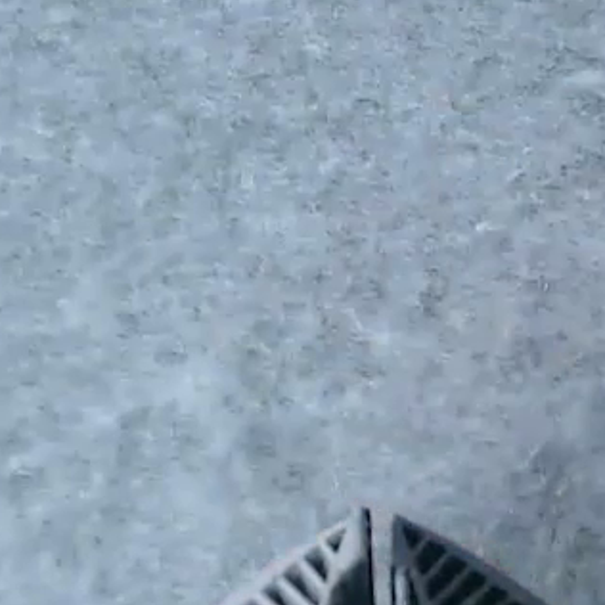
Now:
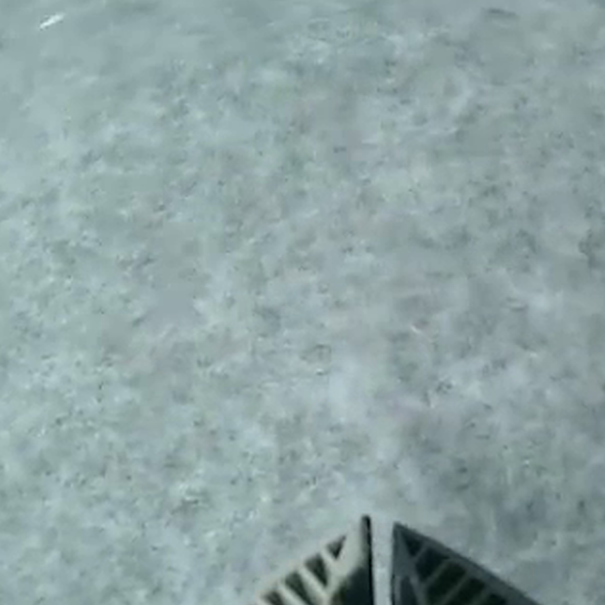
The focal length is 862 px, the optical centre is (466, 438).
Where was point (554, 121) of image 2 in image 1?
[408, 196]
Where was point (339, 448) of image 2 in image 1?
[173, 450]
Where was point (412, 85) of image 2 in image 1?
[285, 149]
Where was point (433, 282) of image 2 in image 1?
[283, 313]
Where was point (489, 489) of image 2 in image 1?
[313, 498]
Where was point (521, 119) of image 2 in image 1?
[379, 191]
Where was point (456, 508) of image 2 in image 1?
[280, 512]
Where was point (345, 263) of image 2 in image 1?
[202, 287]
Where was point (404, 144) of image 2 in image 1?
[272, 196]
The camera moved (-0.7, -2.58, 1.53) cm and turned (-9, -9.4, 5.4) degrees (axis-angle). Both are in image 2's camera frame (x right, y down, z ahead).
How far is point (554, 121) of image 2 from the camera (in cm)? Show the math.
Match in image 1: (408, 196)
Lens distortion: small
With the camera's turn undone = (408, 196) rotated by (9, 9.4, -5.4) degrees = (520, 42)
Disparity in y = 42 − 121 = -79 px
Pixels from centre = 42 − 438 = -396 px
Depth = (focal length × move down − pixels from centre × move ahead) / disparity = (862 × (-2.58) − (-396) × 1.53) / (-79) = (-2223.96 − (-605.88)) / (-79) = -1618.08 / (-79) = 20.5 cm
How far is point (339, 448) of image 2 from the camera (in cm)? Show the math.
Match in image 1: (173, 450)
Lens distortion: small
With the camera's turn undone = (173, 450) rotated by (9, 9.4, -5.4) degrees = (318, 336)
Disparity in y = 336 − 448 = -112 px
Pixels from centre = 336 − 438 = -102 px
Depth = (focal length × move down − pixels from centre × move ahead) / disparity = (862 × (-2.58) − (-102) × 1.53) / (-112) = (-2223.96 − (-156.06)) / (-112) = -2067.9 / (-112) = 18.5 cm
